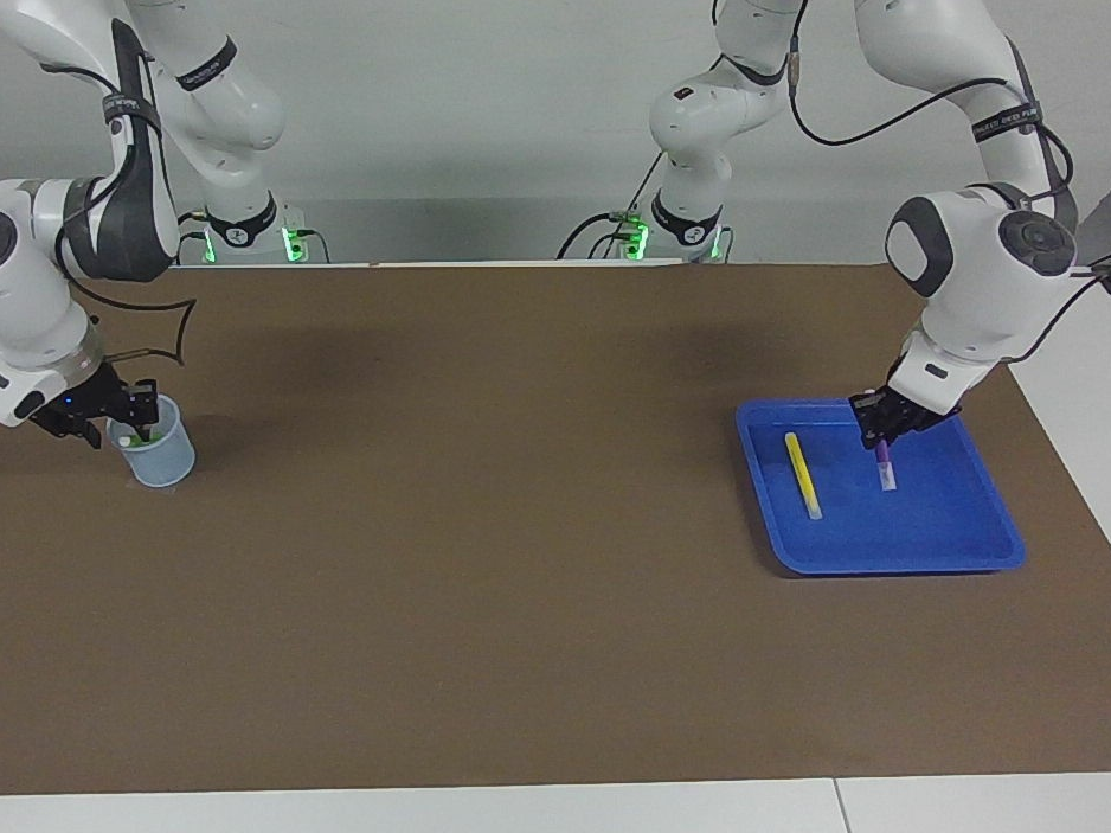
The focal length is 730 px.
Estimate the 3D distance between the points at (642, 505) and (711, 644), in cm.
19.7
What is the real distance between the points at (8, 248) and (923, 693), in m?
1.05
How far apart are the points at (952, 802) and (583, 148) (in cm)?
149.7
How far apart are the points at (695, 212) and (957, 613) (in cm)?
73.8
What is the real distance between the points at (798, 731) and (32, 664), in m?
0.89
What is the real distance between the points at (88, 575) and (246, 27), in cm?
117.3
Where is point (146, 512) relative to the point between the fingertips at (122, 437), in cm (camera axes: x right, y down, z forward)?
0.5, 10.2, 5.6
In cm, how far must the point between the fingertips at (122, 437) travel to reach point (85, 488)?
13.6
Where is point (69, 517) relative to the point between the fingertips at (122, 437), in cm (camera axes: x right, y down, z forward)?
-9.6, 10.7, 5.2
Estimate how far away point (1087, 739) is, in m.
0.82
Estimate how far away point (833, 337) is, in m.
1.17
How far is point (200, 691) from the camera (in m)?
0.84
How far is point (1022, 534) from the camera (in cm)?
94.8
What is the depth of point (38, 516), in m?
0.96
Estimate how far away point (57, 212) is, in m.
0.67
